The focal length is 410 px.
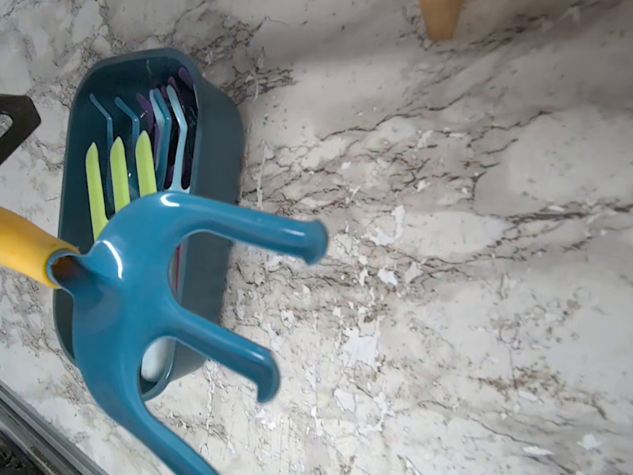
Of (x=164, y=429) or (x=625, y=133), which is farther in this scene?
(x=625, y=133)

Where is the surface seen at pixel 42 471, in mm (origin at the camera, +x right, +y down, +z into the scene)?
(-344, 278, 432)

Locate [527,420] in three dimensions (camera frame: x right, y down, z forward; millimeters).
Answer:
(106, 90, 241)

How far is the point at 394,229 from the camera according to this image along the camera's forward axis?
10.83 inches

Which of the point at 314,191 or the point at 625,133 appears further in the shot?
the point at 314,191

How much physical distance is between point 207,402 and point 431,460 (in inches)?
6.82

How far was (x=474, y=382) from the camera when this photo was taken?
252 mm

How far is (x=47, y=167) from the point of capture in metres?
0.454

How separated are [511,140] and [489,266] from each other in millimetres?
62

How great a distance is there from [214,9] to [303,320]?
0.814 feet

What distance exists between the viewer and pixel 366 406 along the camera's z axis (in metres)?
0.275

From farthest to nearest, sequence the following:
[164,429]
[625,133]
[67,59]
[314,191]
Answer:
[67,59], [314,191], [625,133], [164,429]

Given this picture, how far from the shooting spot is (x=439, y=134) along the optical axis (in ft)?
0.880

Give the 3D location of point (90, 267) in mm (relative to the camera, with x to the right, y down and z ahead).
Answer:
(-65, 7, 106)

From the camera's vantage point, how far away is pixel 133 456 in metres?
0.368

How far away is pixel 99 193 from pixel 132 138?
0.171ft

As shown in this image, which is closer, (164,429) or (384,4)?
(164,429)

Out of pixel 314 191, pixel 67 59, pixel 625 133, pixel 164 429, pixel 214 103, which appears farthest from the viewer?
pixel 67 59

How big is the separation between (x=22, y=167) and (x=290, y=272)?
0.429 metres

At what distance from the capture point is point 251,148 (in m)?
0.324

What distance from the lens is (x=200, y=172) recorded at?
0.265 metres

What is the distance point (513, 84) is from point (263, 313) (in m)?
0.197

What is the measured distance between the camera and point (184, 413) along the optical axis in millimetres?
339
